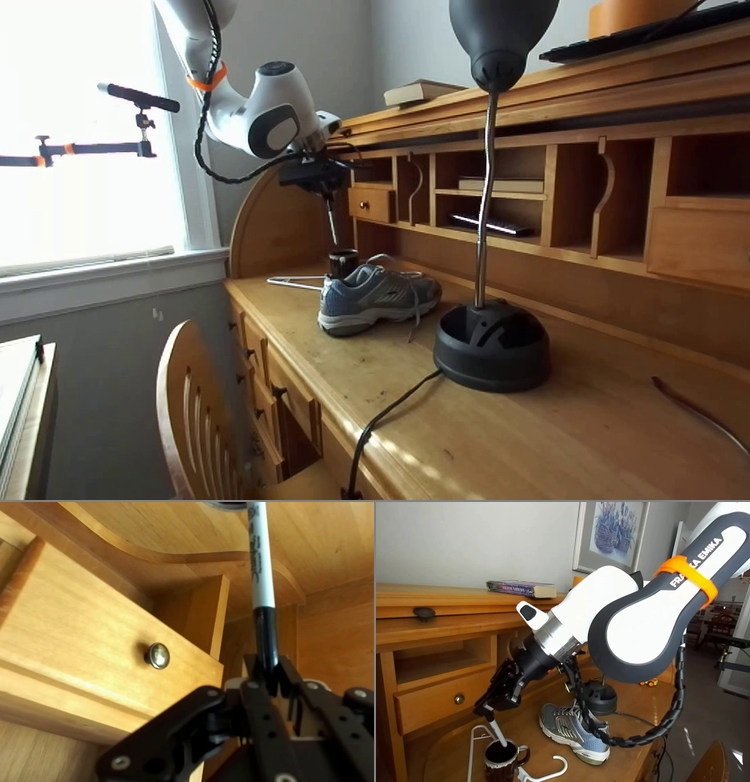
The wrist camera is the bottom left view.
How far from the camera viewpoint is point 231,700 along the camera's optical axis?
0.123 metres

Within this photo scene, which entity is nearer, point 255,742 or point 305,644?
point 255,742

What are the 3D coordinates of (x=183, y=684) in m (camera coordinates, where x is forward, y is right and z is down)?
(0.262, -0.003, 0.039)

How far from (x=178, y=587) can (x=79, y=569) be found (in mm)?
234

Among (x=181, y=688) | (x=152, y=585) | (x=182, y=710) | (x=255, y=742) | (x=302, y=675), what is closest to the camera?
(x=255, y=742)

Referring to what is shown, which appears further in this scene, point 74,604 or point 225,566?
point 225,566

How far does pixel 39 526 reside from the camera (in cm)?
35.9

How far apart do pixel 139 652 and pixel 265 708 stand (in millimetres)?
148

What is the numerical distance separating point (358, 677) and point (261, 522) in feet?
0.783

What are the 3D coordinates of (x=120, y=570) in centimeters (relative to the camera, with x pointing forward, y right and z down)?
(42.3, -9.5, -10.2)

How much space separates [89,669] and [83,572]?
6.8cm

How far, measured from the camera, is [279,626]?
1.357 feet

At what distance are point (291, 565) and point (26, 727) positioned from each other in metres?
0.362

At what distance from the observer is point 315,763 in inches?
3.21

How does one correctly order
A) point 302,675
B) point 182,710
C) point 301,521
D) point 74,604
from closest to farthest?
point 182,710, point 74,604, point 301,521, point 302,675

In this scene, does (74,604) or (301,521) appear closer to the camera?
(74,604)

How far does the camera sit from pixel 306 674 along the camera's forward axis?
355 millimetres

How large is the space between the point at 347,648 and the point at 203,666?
0.616ft

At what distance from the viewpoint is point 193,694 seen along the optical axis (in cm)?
11.9

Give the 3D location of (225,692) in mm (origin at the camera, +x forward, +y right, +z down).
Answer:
(121, 16, 22)

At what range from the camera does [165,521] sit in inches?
13.88

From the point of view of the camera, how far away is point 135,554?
1.281 feet

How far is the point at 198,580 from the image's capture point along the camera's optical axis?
0.406 meters
